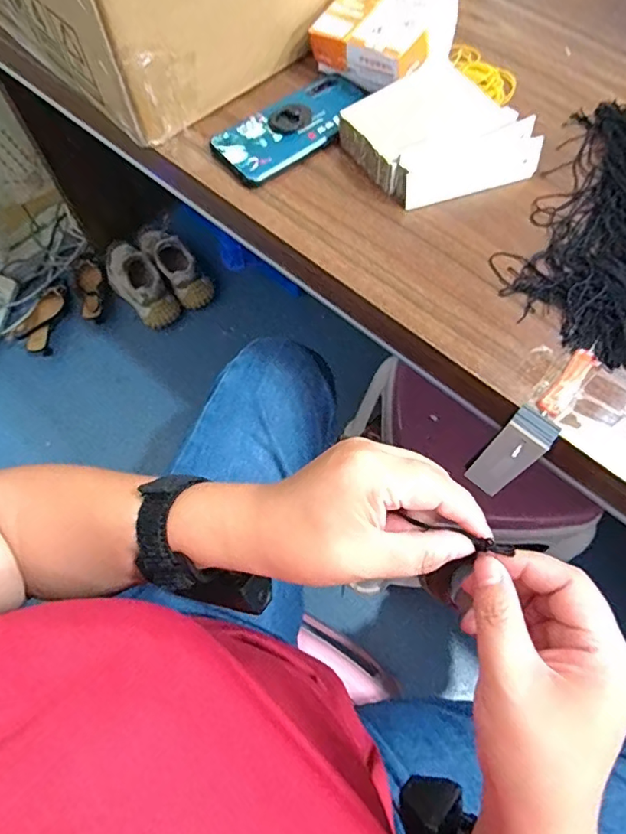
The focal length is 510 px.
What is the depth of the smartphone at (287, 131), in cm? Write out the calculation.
Opposite edges: (227, 167), (363, 91)
Physical span parallel to the image plane ≈ 15.0 cm
Span in pixels = √((363 - 227)² + (167 - 91)²) = 156 px
Depth = focal length · physical span / span in pixels = 510 · 15.0 / 156 = 49.0 cm
